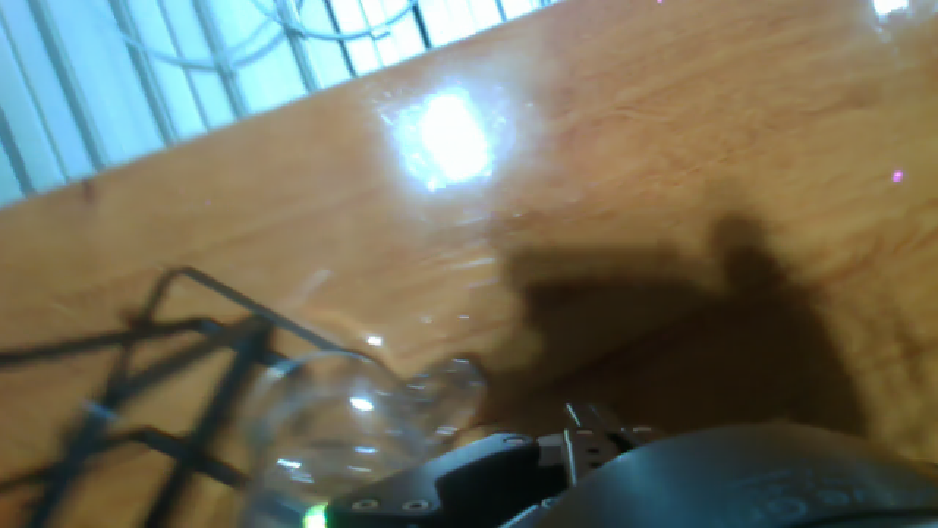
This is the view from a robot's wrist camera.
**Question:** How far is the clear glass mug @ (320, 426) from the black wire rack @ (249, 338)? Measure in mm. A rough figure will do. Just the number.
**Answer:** 67

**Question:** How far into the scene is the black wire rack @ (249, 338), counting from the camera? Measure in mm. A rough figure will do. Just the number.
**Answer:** 395

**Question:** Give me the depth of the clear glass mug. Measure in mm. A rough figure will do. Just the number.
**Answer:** 399

